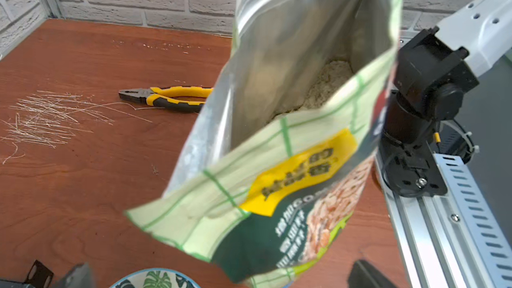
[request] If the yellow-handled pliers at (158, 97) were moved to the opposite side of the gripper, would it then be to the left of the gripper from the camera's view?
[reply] No.
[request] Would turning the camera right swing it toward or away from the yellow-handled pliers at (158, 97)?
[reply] Away from.
